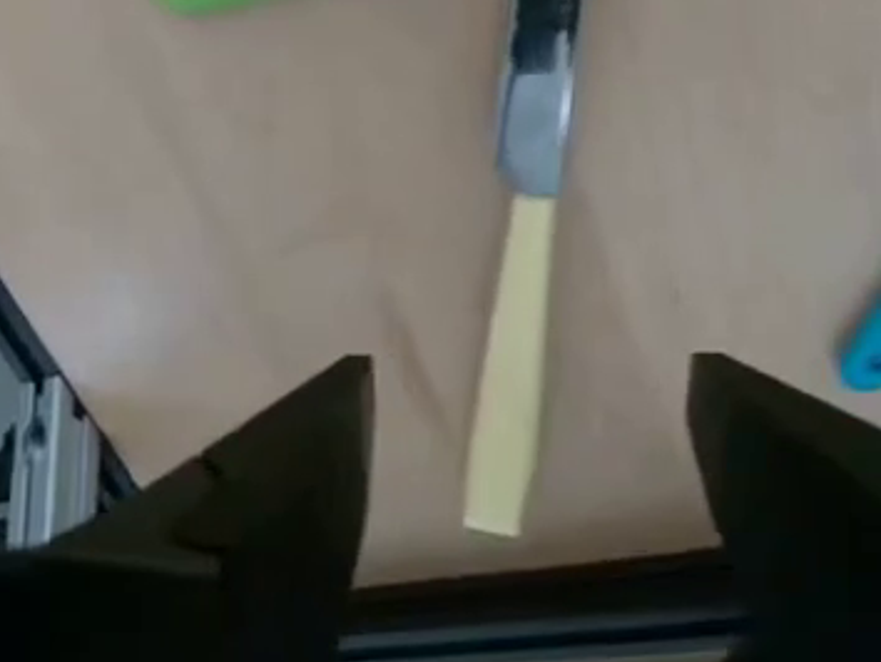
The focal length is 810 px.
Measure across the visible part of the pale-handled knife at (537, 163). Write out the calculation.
Actual size ≈ 1.5 cm
Endpoints: (499, 159), (563, 166)
Size in the image = √((563 − 499)² + (166 − 159)²) = 64 px
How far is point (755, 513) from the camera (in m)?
0.088
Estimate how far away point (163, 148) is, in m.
0.223
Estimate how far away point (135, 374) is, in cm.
26.6
